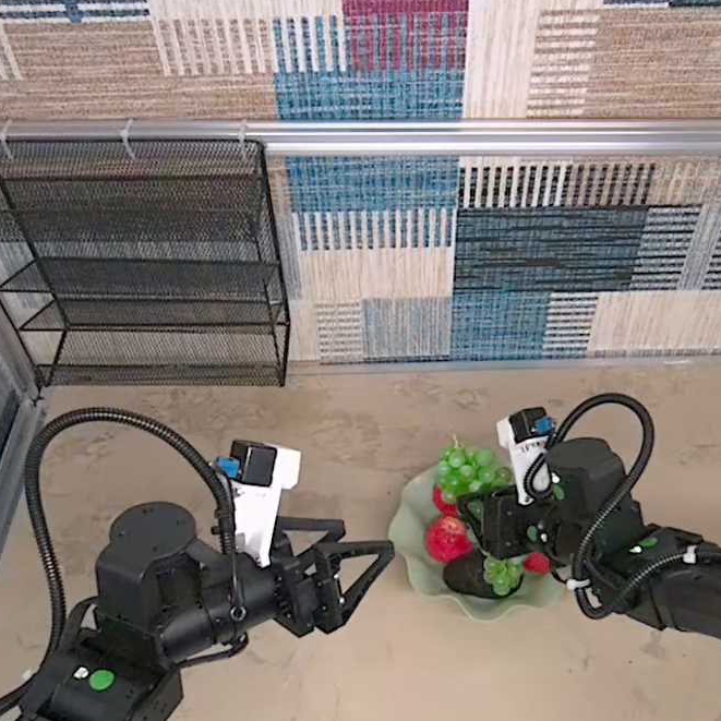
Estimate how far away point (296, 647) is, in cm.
94.8
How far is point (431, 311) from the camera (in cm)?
120.2
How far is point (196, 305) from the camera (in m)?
1.19
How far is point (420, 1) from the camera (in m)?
0.86
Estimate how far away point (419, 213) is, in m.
1.08
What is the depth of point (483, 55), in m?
0.91
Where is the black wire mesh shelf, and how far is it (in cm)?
(103, 261), 112.5 cm
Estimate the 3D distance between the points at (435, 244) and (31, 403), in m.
0.66
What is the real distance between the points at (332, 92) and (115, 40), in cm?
23.6
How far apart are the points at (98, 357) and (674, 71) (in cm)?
87.2
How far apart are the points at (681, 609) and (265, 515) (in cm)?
33.1
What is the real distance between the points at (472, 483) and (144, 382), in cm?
56.4
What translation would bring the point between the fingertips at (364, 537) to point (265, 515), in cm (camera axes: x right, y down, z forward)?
-7.2, -2.5, -8.0
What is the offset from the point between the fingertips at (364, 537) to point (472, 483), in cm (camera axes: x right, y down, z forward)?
10.9, -3.8, 18.3
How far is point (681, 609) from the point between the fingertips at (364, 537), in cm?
26.2
